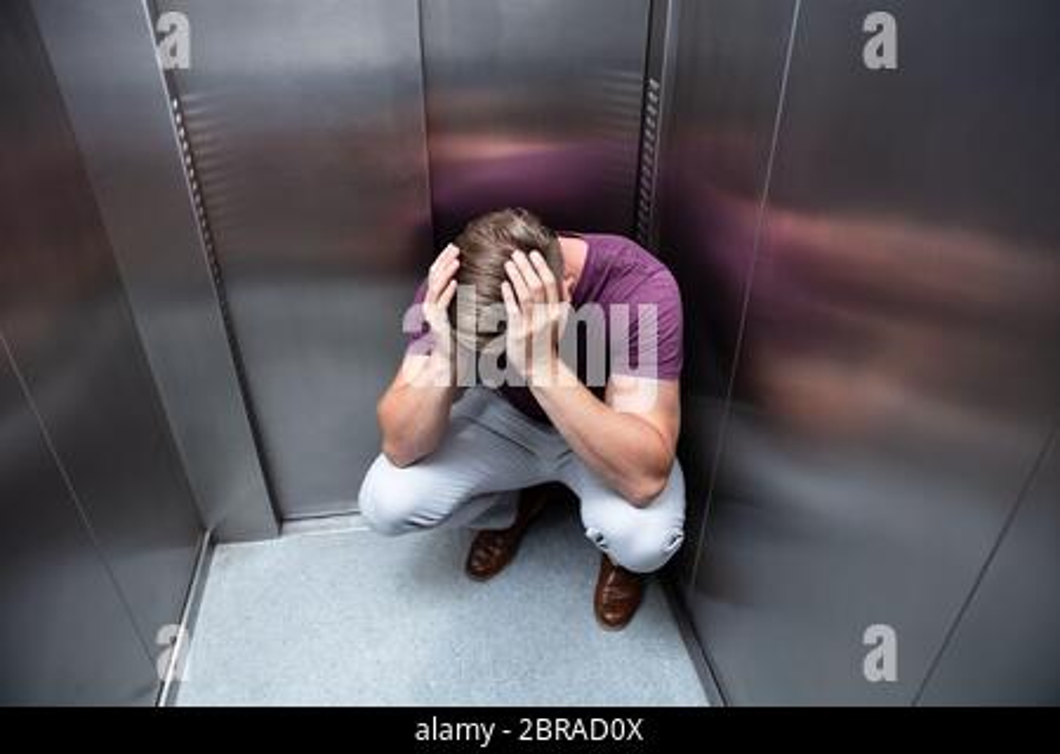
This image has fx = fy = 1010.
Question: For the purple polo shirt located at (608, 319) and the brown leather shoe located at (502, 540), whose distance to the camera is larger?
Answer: brown leather shoe

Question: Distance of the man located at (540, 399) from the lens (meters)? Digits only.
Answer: 1.613

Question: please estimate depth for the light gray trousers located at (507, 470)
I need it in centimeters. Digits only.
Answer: 191.5

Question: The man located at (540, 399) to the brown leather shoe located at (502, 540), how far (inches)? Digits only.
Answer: 21.9

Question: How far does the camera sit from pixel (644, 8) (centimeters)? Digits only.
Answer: 175.2

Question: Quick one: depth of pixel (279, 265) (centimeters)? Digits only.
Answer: 185.8

